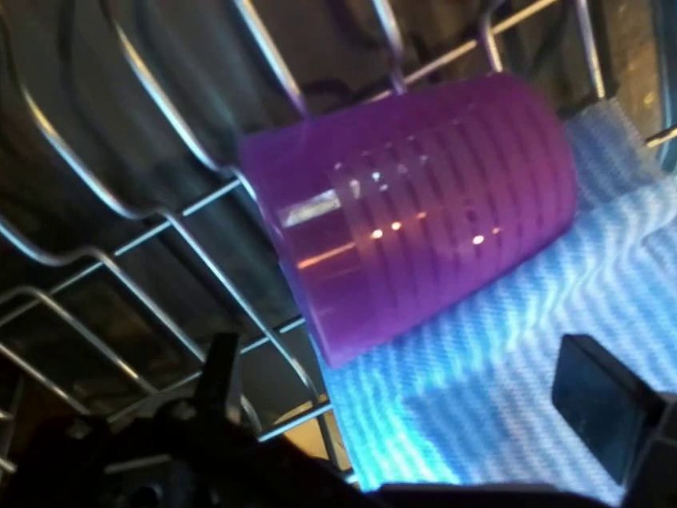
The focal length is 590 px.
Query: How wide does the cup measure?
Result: Just about 6.2cm.
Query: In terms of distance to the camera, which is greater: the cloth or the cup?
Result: The cloth is farther.
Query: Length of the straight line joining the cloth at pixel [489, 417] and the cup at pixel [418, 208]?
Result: It's about 7.3cm.
